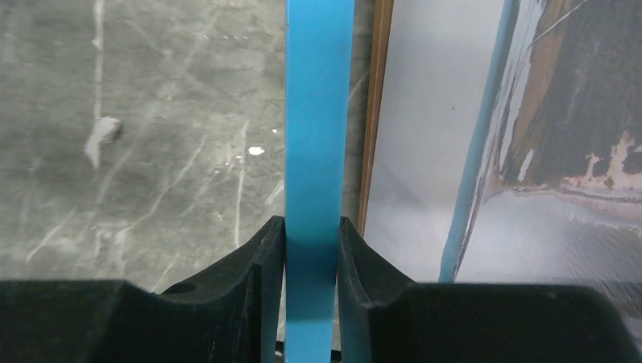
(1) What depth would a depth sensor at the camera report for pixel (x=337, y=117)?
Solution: That's 110 millimeters.
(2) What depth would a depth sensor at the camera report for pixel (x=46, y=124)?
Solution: That's 184 millimeters.
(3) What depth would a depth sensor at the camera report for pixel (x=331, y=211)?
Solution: That's 122 millimeters.
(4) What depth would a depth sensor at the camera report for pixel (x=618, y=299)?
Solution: That's 243 millimeters.
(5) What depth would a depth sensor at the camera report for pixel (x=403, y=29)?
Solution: That's 173 millimeters.
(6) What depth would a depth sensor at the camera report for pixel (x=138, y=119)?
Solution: That's 185 millimeters.
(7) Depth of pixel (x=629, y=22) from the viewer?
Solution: That's 175 millimeters.
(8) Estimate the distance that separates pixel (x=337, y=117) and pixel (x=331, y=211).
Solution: They're about 33 millimeters apart.
